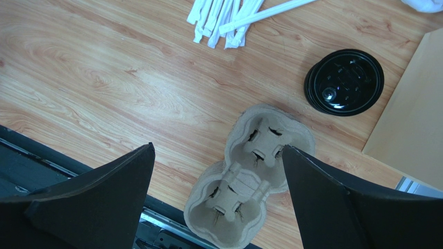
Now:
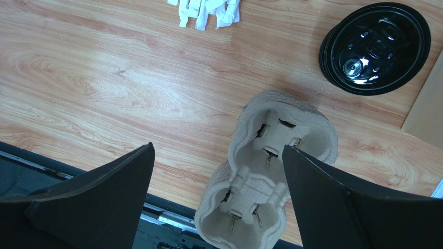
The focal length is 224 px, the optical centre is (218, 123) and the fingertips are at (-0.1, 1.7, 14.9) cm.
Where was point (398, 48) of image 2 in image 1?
[362, 84]
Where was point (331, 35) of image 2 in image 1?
[314, 68]
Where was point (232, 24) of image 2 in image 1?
[238, 47]
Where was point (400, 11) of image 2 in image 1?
[363, 56]
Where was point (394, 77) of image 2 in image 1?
[358, 105]
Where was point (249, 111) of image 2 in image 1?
[248, 114]
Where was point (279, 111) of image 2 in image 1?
[271, 119]
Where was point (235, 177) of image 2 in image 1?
[227, 171]
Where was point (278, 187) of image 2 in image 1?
[262, 184]
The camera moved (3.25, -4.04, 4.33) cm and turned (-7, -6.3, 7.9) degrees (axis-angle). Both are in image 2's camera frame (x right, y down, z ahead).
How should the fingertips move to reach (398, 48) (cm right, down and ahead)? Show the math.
Match in image 1: (362, 84)
Lens distortion: small
With the camera's turn undone = (362, 84) rotated by (7, 6.3, -7.9) degrees = (396, 27)
Parallax in y = 27 − 48 = -21 px
Pixels from centre = 27 − 123 = -96 px
Depth = (focal length × move down − pixels from centre × move ahead) / parallax = (224 × (-4.04) − (-96) × 4.33) / (-21) = (-904.96 − (-415.68)) / (-21) = -489.28 / (-21) = 23.3 cm
Right of the camera ≈ 19.0 cm
Down from the camera ≈ -7.9 cm
From the fingertips = (right, down, depth) − fingertips = (19.0, -7.9, 23.3) − (-0.1, 1.7, 14.9) = (19.1, -9.6, 8.4) cm
Is that point where the fingertips would close? no
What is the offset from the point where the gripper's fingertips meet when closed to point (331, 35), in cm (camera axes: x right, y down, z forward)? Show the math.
Match in image 1: (314, 68)
Lens distortion: small, but the point shifts too little to triangulate reliably
Estimated depth ≈ 23.9 cm
Right of the camera = (x − centre x) × depth / focal length = (331 − 218) × 23.9 / 224 = 12.1 cm
Down from the camera = (y − centre y) × depth / focal length = (35 − 123) × 23.9 / 224 = -9.4 cm
From the fingertips = (right, down, depth) − fingertips = (12.1, -9.4, 23.9) − (-0.1, 1.7, 14.9) = (12.2, -11.1, 9.0) cm
Is that point where the fingertips would close? no
